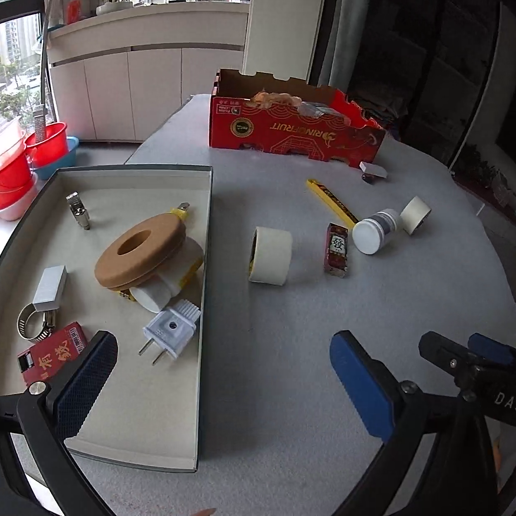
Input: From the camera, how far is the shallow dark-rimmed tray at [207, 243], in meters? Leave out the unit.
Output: 0.214
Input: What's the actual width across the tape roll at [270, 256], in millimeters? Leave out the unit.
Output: 33
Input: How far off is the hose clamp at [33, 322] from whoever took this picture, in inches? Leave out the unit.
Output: 7.0
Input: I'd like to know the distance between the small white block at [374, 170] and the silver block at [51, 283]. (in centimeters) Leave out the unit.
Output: 48.0
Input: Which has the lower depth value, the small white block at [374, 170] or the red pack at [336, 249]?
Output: red pack
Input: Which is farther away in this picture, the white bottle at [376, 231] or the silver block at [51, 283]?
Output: white bottle
